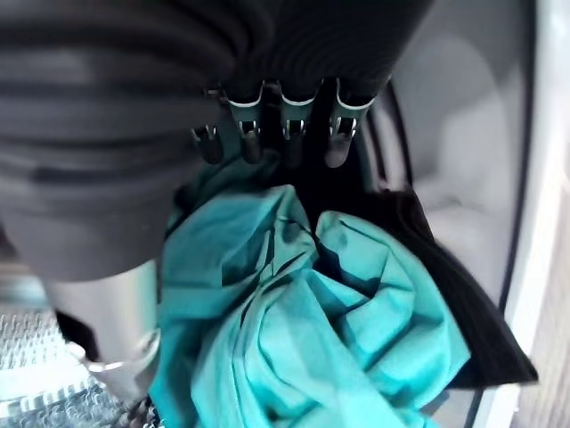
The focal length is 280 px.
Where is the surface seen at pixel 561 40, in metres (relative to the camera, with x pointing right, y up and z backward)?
(0.113, 0.073, -0.106)

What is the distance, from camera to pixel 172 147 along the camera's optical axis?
6.1 cm

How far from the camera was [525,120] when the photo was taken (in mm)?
124

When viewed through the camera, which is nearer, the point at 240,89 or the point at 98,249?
the point at 98,249

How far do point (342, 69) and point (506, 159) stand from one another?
10.8 cm

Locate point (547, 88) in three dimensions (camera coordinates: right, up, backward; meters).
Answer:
(0.116, 0.058, -0.117)

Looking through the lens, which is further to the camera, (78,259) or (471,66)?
(471,66)

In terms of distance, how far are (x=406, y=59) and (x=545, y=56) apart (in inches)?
2.28

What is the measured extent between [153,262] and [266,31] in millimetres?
61

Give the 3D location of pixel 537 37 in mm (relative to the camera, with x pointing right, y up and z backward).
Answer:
(102, 73, -105)

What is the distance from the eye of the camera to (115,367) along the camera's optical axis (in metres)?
0.078

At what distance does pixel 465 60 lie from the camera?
10.6cm

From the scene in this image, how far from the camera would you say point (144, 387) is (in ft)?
0.291

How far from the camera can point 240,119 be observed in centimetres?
11.6

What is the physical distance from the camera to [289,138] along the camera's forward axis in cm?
12.4

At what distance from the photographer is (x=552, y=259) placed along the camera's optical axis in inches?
6.14

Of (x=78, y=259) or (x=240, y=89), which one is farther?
(x=240, y=89)

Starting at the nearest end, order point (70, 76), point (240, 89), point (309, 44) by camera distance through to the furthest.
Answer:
point (70, 76) → point (309, 44) → point (240, 89)

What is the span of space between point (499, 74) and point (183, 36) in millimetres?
124

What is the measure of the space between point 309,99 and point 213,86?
37 mm

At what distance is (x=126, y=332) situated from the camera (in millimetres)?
75

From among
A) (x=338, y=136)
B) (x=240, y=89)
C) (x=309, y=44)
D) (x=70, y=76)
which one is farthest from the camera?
(x=338, y=136)

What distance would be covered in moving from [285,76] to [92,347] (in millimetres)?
90
